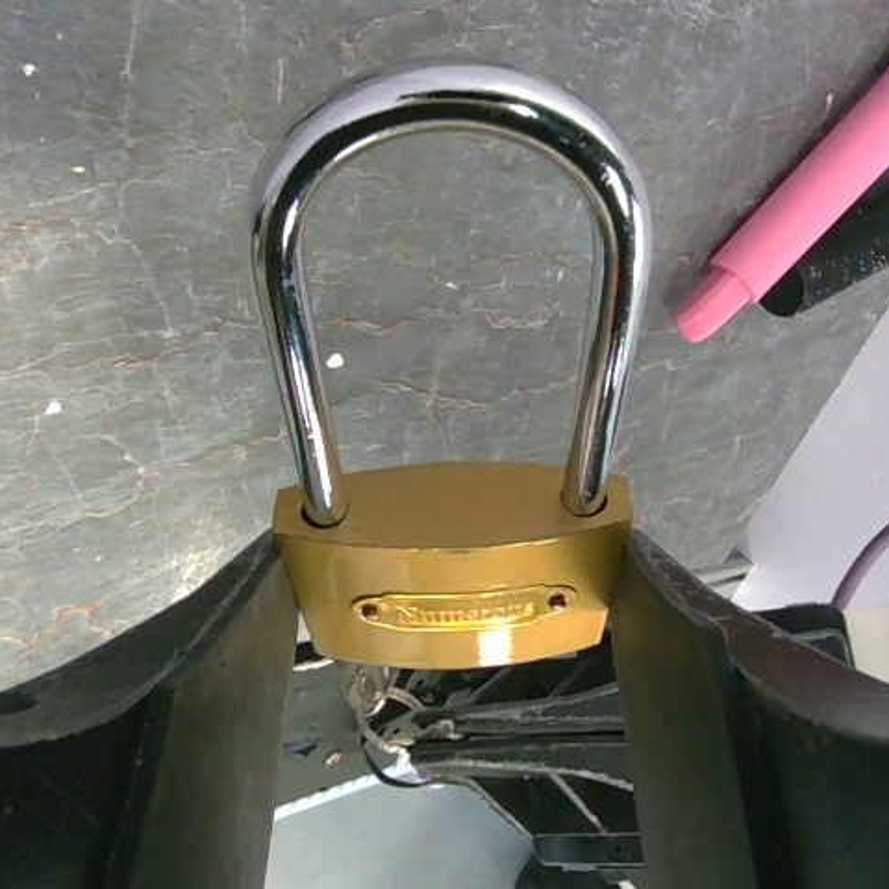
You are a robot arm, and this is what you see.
In this image, is the brass lock at pixel (452,575) narrower than 8.7 cm? Answer in JSON.
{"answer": true}
How far away does the brass lock at pixel (452,575) sit from the point where this was shot, in cm? A rough figure will do. Answer in JSON.
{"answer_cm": 13}
The brass lock at pixel (452,575) to the steel shackle at pixel (491,100), how far, in cm? A rough figure will do. Answer in JSON.
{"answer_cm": 7}
